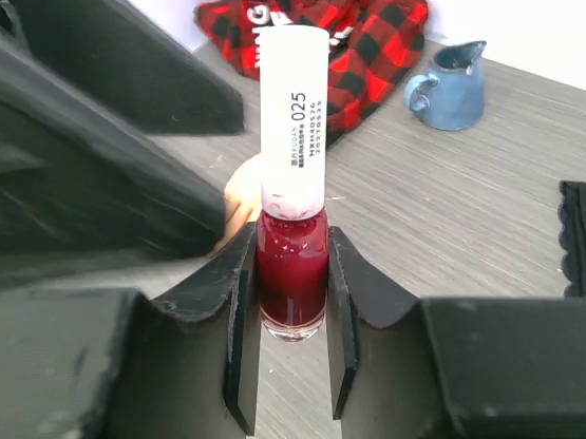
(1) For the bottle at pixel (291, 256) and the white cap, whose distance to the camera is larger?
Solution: bottle
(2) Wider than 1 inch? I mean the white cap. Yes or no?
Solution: No.
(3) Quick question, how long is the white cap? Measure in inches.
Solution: 1.7
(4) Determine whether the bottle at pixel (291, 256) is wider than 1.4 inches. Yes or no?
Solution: No.
